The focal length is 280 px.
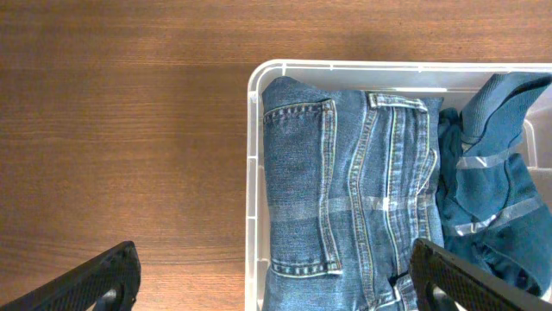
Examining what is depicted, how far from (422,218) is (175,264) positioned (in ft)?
0.992

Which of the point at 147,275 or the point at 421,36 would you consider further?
the point at 421,36

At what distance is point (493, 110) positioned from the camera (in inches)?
10.85

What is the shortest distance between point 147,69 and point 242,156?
0.609 feet

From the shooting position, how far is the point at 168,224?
0.369 meters

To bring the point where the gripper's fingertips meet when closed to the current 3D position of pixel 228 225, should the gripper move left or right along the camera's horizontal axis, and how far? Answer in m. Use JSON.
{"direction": "left", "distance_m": 0.064}

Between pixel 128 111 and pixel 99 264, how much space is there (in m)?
0.362

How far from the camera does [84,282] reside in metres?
0.069

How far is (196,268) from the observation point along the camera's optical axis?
0.362 meters

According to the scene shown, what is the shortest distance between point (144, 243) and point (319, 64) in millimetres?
311

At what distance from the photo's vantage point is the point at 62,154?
37.8 cm

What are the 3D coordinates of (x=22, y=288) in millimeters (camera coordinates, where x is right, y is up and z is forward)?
(-327, -169, 356)

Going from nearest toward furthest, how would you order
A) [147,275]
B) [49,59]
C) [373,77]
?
[373,77]
[147,275]
[49,59]

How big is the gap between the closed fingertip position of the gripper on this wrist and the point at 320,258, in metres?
0.147

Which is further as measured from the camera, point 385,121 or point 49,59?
point 49,59

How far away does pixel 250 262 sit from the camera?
229mm

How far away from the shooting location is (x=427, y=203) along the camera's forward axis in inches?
11.58

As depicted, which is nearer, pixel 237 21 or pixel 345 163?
pixel 345 163

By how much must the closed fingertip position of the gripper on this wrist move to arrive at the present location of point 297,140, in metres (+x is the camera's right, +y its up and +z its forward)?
(0.017, 0.047, 0.137)

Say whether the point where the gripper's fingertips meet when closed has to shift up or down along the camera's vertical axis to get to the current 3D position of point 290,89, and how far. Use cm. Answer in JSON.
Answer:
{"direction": "up", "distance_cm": 9.2}

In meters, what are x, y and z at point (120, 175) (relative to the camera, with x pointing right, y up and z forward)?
(-0.213, -0.026, 0.375)

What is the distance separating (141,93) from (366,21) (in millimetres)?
340

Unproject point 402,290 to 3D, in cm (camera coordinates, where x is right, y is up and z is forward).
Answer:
(11.8, -12.7, 26.3)

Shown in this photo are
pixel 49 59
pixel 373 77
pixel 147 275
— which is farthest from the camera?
pixel 49 59

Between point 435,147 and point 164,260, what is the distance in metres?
0.349

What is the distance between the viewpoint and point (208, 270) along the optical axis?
1.188ft

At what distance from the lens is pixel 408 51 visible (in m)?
0.404
